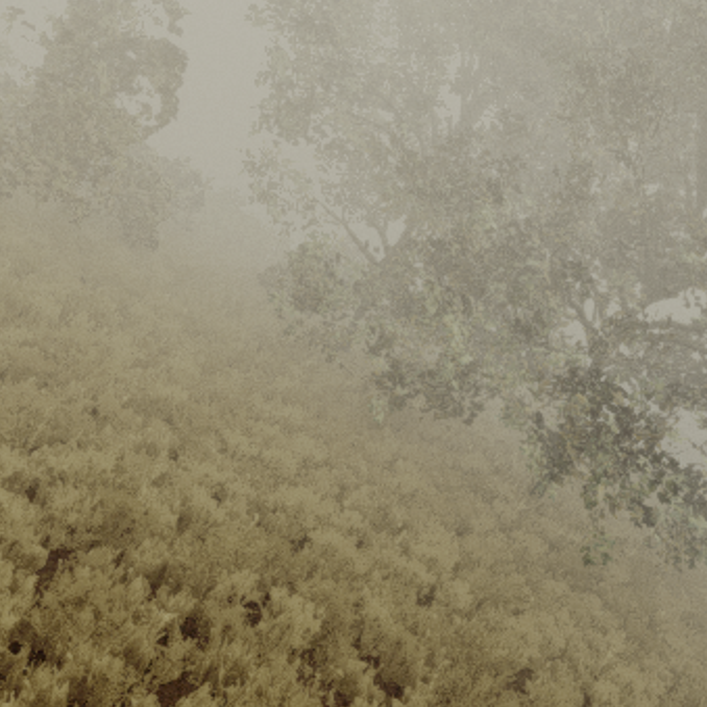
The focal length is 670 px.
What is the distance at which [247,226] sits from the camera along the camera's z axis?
3219cm

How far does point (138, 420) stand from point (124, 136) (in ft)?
29.1

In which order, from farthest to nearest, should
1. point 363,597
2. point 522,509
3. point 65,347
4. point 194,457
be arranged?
point 522,509, point 65,347, point 194,457, point 363,597

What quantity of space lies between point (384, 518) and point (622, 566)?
234 inches

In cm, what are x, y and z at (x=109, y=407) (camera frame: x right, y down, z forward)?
(-306, 64, 895)

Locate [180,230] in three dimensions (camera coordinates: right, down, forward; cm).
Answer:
(-620, -460, 2467)

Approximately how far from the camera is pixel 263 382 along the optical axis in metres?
13.3

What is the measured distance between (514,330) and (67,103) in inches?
426

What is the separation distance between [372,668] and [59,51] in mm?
14279

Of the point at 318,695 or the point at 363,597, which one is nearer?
the point at 318,695

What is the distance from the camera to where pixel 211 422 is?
9634 millimetres

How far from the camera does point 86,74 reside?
15.3 meters

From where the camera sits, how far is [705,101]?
1241 centimetres

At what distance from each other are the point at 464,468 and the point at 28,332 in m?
9.05

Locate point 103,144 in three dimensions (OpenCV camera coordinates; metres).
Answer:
(-5.68, -4.86, 15.51)

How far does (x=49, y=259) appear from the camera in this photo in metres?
14.6

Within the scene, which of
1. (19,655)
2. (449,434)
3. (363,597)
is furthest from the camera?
(449,434)

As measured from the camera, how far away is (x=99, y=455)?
7160mm

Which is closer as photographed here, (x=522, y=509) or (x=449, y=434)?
(x=522, y=509)

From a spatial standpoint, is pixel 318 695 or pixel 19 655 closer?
pixel 19 655

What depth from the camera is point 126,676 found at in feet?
18.8

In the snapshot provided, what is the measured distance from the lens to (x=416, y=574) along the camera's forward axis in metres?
9.34

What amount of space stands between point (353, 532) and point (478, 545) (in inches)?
82.6
